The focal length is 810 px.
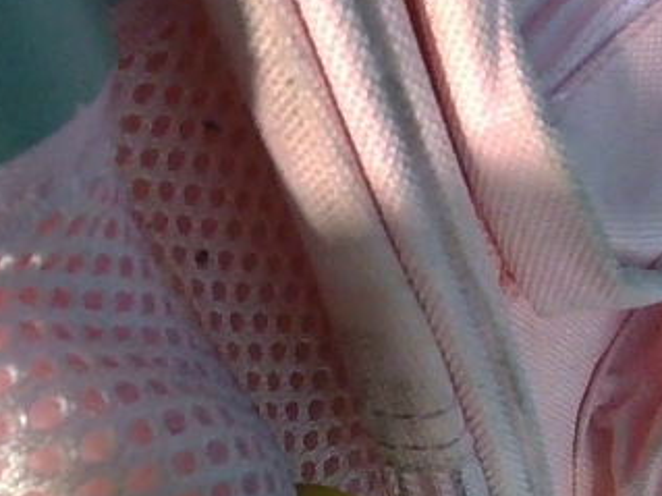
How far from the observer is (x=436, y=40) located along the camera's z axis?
7.6 cm

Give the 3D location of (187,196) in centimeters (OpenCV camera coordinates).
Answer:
(-1.4, -0.5, 8.0)

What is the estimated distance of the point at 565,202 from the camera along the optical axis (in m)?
0.086

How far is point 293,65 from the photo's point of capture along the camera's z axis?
7.1cm

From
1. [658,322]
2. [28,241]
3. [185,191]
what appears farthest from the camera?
[658,322]

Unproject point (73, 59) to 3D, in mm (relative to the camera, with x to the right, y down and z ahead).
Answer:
(-20, -14, 60)

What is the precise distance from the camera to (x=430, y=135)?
0.252 ft

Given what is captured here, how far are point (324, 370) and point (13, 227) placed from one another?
0.044m

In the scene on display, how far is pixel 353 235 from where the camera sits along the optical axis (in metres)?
0.079

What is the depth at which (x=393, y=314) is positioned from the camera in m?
0.083

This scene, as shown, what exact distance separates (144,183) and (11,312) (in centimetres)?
2.5

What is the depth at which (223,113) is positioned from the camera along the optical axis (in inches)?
3.24

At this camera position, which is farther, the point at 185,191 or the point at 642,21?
the point at 642,21

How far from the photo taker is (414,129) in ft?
0.248

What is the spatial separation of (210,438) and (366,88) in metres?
0.033

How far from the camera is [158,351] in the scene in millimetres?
64

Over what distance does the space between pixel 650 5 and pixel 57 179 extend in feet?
0.269

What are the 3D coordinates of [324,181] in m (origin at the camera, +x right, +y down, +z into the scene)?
(-0.001, -0.006, 0.076)

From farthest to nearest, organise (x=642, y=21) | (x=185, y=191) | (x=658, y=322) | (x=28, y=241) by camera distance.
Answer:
(x=658, y=322), (x=642, y=21), (x=185, y=191), (x=28, y=241)

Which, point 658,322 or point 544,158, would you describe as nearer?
point 544,158

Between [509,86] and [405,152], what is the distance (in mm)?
12

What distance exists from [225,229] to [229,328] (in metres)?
0.010

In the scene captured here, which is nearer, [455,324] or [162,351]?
[162,351]
